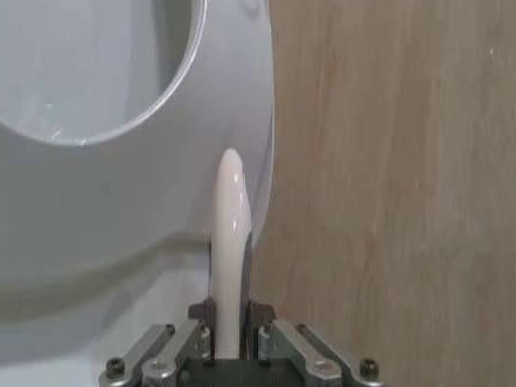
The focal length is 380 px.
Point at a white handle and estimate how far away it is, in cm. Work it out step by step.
Location: (231, 221)
Endpoints: (212, 253), (246, 255)
Apparent size = sqrt((246 - 212)^2 + (255 - 253)^2) = 34 px
True size: about 1.7 cm
Depth = focal length * true size / apparent size = 380 * 1.7 / 34 = 19.0 cm
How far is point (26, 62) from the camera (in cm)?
27.3
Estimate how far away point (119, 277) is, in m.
0.270
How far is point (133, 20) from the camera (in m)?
0.331
